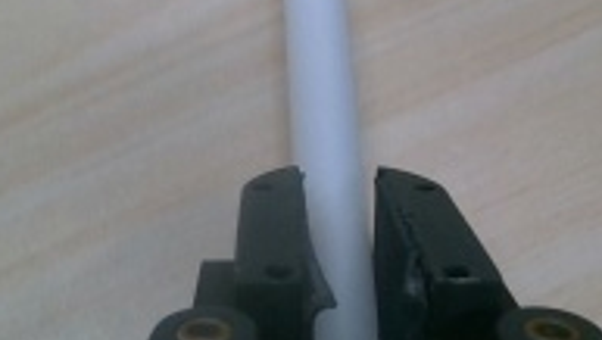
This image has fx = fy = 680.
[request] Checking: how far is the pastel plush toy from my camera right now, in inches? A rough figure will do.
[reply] Can't see any pastel plush toy
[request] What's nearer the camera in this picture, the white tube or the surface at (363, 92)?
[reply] The white tube
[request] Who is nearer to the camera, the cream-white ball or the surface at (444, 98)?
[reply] Not in frame
